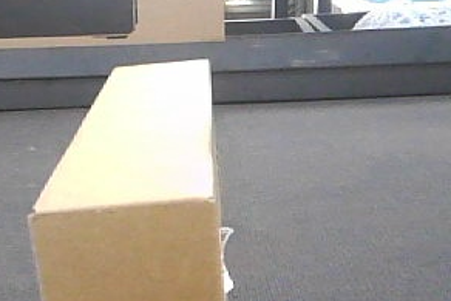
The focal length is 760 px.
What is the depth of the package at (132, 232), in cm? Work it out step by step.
True size ≈ 5.4 cm
Edges: (31, 241), (220, 226)
Apparent size = sqrt((220 - 31)^2 + (241 - 226)^2) = 190 px
Distance from the camera = focal length * true size / apparent size = 760 * 5.4 / 190 = 21.6 cm
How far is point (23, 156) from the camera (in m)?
0.793
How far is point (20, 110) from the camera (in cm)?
97.6
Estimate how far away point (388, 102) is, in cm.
93.5
